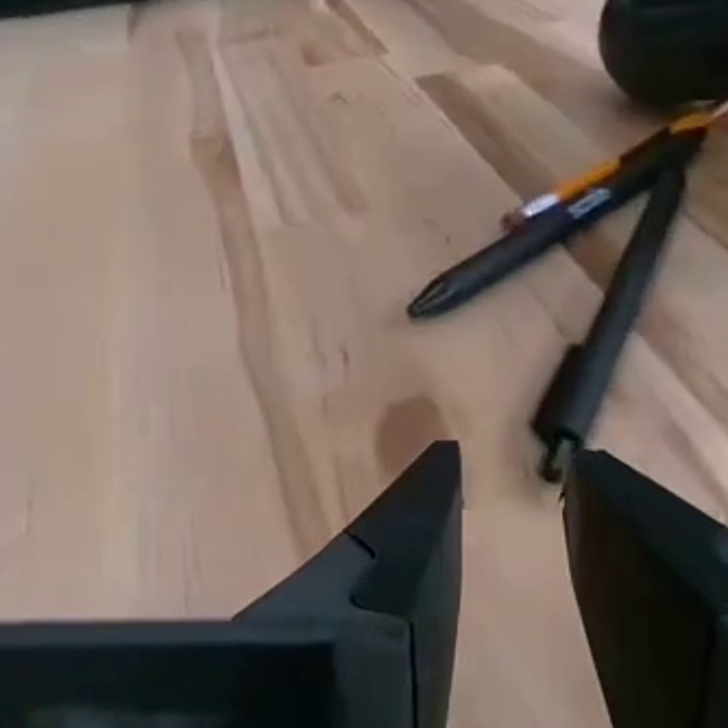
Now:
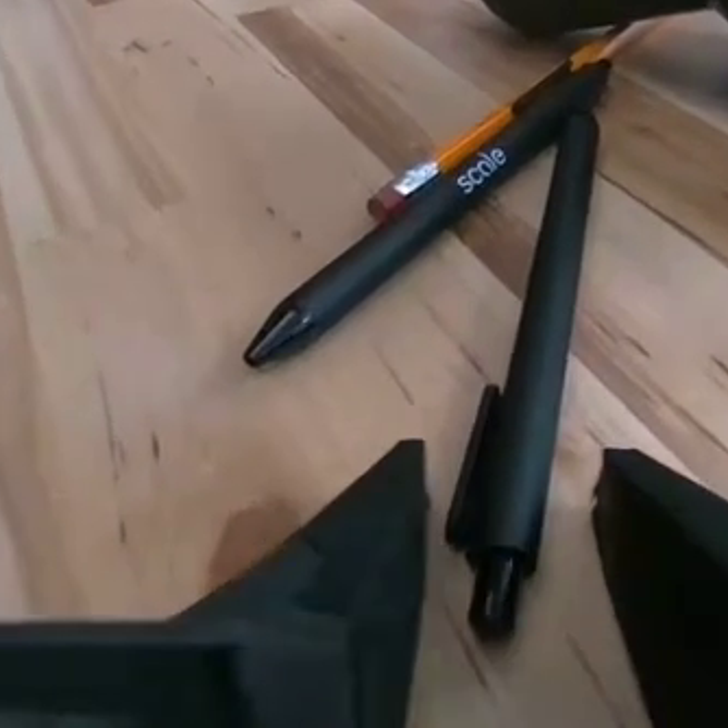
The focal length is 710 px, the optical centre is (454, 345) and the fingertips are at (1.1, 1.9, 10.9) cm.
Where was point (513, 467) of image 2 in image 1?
[579, 388]
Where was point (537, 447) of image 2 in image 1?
[597, 379]
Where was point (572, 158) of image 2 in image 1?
[659, 200]
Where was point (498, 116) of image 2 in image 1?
[608, 165]
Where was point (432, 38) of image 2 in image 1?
[565, 101]
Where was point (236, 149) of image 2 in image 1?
[407, 177]
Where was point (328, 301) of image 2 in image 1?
[467, 281]
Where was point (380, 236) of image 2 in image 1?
[507, 243]
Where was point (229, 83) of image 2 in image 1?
[406, 129]
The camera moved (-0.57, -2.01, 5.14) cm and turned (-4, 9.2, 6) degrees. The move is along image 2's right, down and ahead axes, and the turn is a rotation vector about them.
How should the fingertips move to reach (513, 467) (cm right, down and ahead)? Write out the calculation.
In image 1: (579, 388)
Lens distortion: small
Corrected for the turn = (579, 388) rotated by (4, -9.2, -6) degrees = (465, 331)
Parallax in y = 331 - 467 = -136 px
Pixels from centre = 331 - 345 = -14 px
Depth = (focal length * move down - pixels from centre * move ahead) / parallax = (710 * (-2.01) - (-14) * 5.14) / (-136) = (-1427.1 - (-71.96)) / (-136) = -1355.14 / (-136) = 10.0 cm
Right of the camera = (x - centre x) * depth / focal length = (513 - 454) * 10.0 / 710 = 0.8 cm
Down from the camera = (y - centre y) * depth / focal length = (467 - 345) * 10.0 / 710 = 1.7 cm
Offset = (right, down, depth) - fingertips = (0.8, 1.7, 10.0) - (1.1, 1.9, 10.9) = (-0.3, -0.2, -0.9) cm
Would closing now pinch that exact spot? yes
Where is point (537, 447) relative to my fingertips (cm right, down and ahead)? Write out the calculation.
In image 1: (597, 379)
Lens distortion: small
Corrected for the turn = (597, 379) rotated by (4, -9.2, -6) degrees = (481, 320)
Parallax in y = 320 - 447 = -127 px
Pixels from centre = 320 - 345 = -25 px
Depth = (focal length * move down - pixels from centre * move ahead) / parallax = (710 * (-2.01) - (-25) * 5.14) / (-127) = (-1427.1 - (-128.5)) / (-127) = -1298.6 / (-127) = 10.2 cm
Right of the camera = (x - centre x) * depth / focal length = (537 - 454) * 10.2 / 710 = 1.2 cm
Down from the camera = (y - centre y) * depth / focal length = (447 - 345) * 10.2 / 710 = 1.5 cm
Offset = (right, down, depth) - fingertips = (1.2, 1.5, 10.2) - (1.1, 1.9, 10.9) = (0.1, -0.4, -0.7) cm
Would closing now pinch that exact spot? yes
